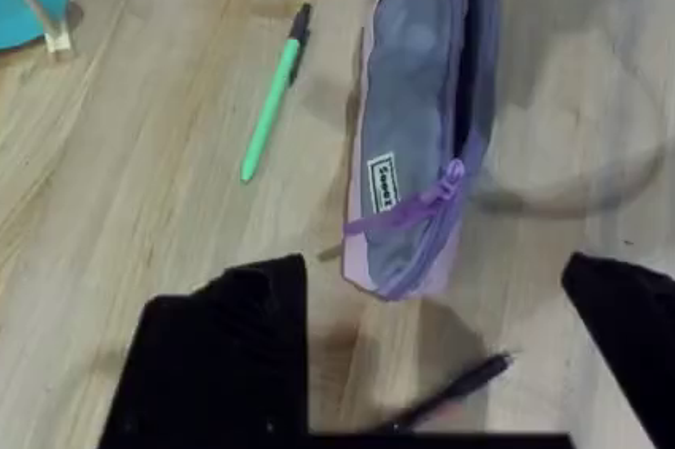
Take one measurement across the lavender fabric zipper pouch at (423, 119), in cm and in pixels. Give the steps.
True size ≈ 8.3 cm
Opposite edges: (360, 113), (491, 127)
Size in the image = sqrt((491 - 360)^2 + (127 - 113)^2) = 132 px
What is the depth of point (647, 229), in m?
0.408
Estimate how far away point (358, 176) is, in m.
0.358
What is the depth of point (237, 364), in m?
0.115
